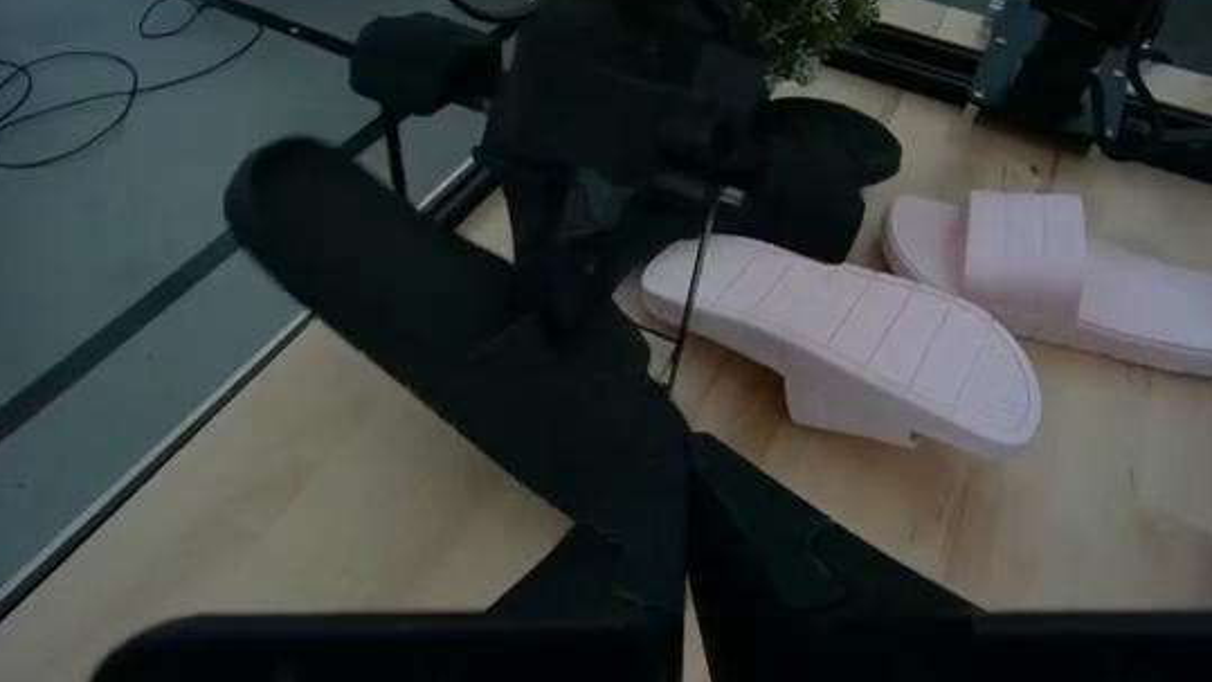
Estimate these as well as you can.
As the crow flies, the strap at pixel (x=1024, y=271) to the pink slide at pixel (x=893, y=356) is 144 mm.
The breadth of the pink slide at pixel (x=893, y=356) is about 102 mm.
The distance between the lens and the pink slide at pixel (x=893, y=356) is 405 mm.
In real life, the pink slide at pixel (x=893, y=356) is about 197 mm long.
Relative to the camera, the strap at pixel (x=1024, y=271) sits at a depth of 475 mm.
